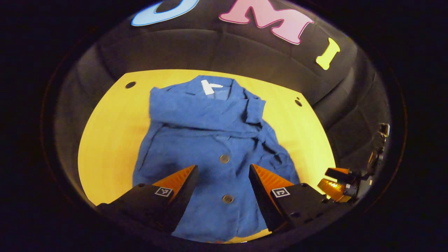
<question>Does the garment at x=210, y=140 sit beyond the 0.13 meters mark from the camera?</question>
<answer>Yes.</answer>
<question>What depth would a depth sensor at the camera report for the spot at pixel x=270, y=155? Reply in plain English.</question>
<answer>Close to 0.262 meters.</answer>
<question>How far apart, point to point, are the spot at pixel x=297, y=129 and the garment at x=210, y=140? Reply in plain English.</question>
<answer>It comes to 0.352 meters.</answer>
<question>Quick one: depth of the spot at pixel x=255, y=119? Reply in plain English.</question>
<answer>Close to 0.311 meters.</answer>
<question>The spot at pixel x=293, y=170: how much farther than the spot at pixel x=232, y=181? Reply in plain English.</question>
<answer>Around 0.036 meters deeper.</answer>
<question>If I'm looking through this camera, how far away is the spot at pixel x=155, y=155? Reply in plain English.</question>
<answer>0.217 meters or so.</answer>
